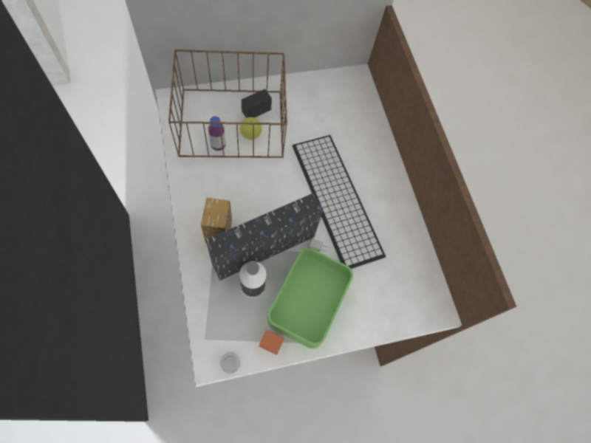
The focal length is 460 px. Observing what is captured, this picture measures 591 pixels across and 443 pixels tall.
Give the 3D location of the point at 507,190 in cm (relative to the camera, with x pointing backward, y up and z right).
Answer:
(-253.0, 16.9, 116.4)

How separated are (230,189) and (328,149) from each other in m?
0.33

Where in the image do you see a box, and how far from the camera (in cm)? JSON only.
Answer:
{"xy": [264, 235], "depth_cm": 112.4}

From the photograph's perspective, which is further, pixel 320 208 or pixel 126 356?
pixel 126 356

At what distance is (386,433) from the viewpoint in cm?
198.4

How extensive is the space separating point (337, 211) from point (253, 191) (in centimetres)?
26.1

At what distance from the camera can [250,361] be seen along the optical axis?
1183 mm

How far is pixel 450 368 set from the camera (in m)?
2.12

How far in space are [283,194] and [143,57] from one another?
22.82 inches

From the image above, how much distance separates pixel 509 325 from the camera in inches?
87.53

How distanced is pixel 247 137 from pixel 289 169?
6.39 inches

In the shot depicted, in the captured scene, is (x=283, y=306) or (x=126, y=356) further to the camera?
(x=126, y=356)

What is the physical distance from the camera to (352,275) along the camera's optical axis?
1239mm

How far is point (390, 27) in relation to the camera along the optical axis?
138.7 centimetres

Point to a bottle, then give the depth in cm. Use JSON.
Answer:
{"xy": [253, 279], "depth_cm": 113.0}

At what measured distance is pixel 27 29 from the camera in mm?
2201

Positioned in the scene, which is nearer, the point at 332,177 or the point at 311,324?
the point at 311,324

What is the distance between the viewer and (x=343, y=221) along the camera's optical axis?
1345 mm

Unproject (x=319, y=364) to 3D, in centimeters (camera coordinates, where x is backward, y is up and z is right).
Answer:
(-207.5, -64.5, 10.8)

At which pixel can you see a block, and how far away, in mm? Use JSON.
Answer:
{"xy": [271, 342], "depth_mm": 1166}
